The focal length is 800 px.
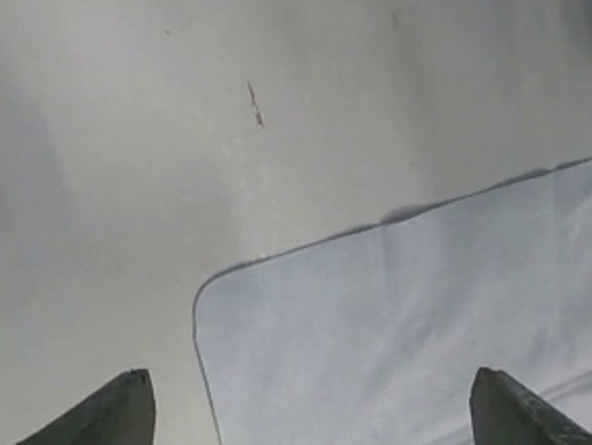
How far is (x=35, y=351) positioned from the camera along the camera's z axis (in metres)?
0.174

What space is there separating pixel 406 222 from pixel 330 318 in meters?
0.031

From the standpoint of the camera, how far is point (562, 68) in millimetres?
216

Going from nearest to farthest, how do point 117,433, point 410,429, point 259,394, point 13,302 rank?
point 117,433 < point 13,302 < point 259,394 < point 410,429

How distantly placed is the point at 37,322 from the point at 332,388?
7.8 cm

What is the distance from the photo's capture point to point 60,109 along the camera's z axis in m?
0.165

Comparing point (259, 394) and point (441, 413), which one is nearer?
point (259, 394)

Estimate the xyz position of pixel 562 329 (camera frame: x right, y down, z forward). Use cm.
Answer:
(8.1, 3.2, 24.0)

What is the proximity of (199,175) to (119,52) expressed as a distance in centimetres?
3.1

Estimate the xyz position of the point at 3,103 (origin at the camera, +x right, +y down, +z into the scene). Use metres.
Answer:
(-0.057, -0.023, 0.160)

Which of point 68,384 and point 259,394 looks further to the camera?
point 259,394

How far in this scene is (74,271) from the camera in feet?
0.570

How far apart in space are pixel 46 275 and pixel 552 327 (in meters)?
0.147

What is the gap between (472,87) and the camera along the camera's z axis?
20.6 centimetres

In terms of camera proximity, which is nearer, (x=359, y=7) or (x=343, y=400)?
(x=359, y=7)

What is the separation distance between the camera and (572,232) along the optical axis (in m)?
0.232

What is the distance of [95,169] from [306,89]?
0.168 ft

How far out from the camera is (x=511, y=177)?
21.8 cm

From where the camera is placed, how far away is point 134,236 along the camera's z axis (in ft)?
0.582

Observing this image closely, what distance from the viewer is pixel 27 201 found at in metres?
0.166

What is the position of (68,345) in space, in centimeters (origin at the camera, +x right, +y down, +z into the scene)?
(-5.0, 2.7, 17.7)

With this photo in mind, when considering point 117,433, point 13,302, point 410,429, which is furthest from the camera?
point 410,429

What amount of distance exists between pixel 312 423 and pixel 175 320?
5.0 cm
